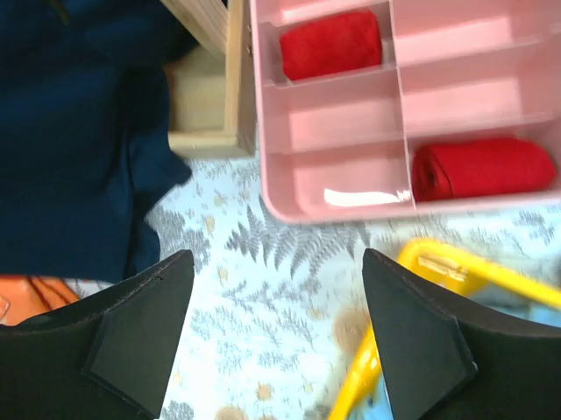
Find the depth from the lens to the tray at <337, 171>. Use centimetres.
35.0cm
